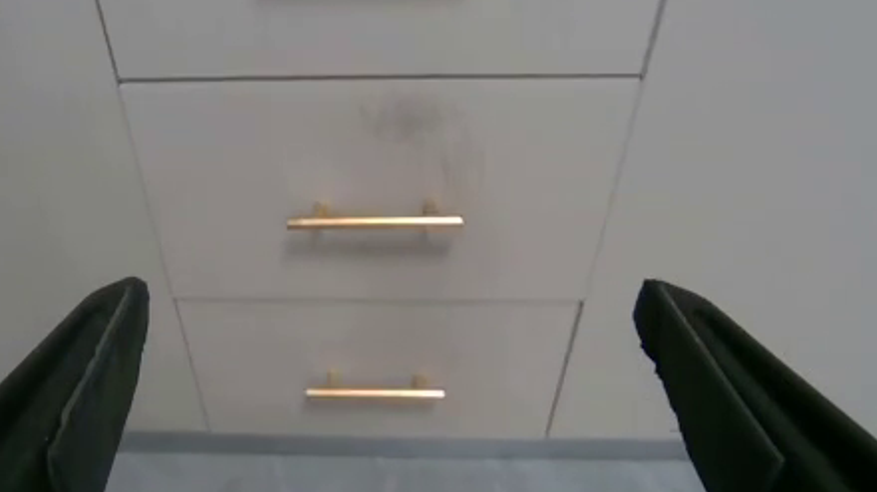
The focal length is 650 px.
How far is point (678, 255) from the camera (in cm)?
63.3
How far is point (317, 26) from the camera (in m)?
0.486
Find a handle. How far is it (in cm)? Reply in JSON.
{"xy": [419, 393], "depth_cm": 76.9}
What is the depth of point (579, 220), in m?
0.605
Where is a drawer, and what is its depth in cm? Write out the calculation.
Position in the image: (216, 14)
Opposite edges: (104, 15), (654, 15)
Size in the image = 654 − 104 = 550 px
Real size ≈ 40.6 cm
Depth = focal length × real size / size in the image = 650 × 40.6 / 550 = 48.0 cm
